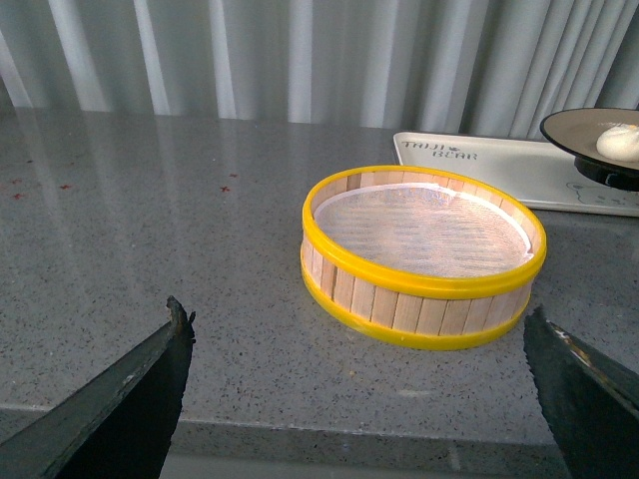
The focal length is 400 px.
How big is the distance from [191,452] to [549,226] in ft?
1.55

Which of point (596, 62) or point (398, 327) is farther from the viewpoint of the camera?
point (596, 62)

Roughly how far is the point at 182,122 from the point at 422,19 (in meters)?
0.49

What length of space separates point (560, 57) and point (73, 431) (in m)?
0.87

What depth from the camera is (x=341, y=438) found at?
253mm

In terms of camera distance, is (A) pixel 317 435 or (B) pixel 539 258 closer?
(A) pixel 317 435

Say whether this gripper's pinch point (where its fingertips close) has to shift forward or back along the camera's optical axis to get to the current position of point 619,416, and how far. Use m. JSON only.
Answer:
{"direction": "back", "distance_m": 0.030}

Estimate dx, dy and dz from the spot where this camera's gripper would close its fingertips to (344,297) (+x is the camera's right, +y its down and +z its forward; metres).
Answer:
(0.012, 0.020, 0.218)

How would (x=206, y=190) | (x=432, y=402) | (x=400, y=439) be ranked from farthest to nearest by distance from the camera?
(x=206, y=190), (x=432, y=402), (x=400, y=439)

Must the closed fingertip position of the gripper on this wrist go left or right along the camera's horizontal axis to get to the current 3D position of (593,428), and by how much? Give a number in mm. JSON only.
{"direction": "right", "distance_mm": 45}

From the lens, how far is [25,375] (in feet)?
0.90

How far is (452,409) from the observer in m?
0.27

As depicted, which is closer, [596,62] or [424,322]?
[424,322]

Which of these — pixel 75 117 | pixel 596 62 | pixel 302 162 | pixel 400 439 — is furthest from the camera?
pixel 75 117

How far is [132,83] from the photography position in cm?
79.7

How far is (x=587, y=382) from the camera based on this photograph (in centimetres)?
7.8

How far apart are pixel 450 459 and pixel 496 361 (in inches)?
3.42

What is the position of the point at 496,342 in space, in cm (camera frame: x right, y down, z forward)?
(14.5, 7.9, 32.3)

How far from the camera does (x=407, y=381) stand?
28.6 centimetres

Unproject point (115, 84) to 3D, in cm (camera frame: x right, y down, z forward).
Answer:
(-41.2, -32.6, 79.8)

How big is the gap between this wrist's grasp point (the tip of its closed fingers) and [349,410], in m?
0.18

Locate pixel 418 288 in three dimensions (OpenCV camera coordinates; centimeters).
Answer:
(7.1, 3.1, 28.3)

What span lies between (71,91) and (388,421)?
2.957 ft

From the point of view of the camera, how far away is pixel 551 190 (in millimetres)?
592

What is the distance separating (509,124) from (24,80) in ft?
3.14

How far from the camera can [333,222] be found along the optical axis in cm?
40.9

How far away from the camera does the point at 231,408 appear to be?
0.26 metres
